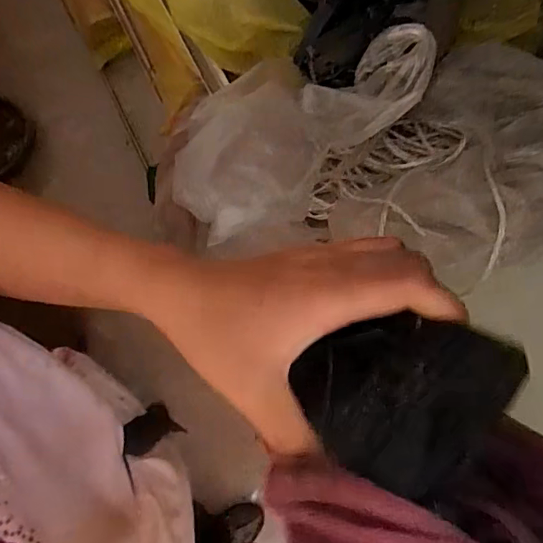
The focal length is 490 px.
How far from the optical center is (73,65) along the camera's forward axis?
1711 millimetres

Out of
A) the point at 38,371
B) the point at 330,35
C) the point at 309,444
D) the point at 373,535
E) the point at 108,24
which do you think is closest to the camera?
the point at 373,535

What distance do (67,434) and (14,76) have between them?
6.081 feet

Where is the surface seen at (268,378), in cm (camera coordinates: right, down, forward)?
(-0.1, 4.7, 21.7)

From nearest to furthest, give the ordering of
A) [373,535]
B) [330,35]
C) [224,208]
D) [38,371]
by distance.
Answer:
[373,535], [224,208], [38,371], [330,35]

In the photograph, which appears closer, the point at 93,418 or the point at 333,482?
the point at 333,482

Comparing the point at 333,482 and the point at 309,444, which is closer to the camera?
the point at 333,482

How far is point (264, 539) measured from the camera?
48.84 inches

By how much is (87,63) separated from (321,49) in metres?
1.526

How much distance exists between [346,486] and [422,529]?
0.094 feet

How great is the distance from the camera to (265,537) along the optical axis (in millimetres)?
1242

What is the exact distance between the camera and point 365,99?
1.182 feet

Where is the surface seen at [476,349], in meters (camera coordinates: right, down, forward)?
(0.082, 0.031, 0.196)

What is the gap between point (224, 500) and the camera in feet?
4.201

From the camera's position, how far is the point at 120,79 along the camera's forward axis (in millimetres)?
1616

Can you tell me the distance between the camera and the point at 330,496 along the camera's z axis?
0.177 meters

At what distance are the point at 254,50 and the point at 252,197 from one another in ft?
0.713

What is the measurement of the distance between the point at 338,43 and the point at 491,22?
159 millimetres

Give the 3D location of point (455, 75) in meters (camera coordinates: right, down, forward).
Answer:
(0.157, -0.168, 0.417)

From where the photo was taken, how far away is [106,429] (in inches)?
14.15

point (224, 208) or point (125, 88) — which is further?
point (125, 88)

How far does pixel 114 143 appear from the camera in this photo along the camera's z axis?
1.700 m

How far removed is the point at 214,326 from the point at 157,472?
274 millimetres
